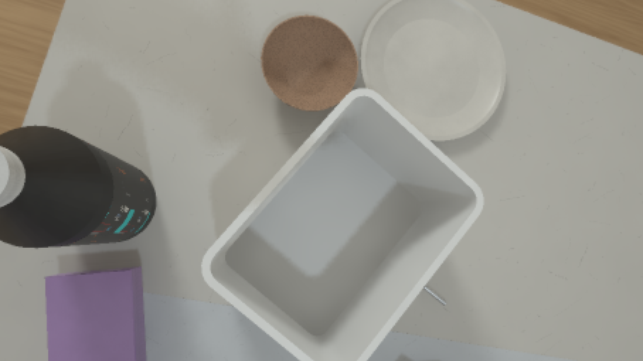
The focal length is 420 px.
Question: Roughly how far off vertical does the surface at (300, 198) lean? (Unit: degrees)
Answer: About 90 deg

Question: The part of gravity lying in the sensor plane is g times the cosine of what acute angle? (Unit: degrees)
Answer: About 80 deg

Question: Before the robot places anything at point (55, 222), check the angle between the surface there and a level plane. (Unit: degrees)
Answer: About 59 deg

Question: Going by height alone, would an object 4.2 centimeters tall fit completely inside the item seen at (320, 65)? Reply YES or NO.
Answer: NO

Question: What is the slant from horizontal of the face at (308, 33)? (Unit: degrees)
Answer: About 52 deg

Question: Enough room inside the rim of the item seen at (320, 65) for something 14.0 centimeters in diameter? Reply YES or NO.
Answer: NO

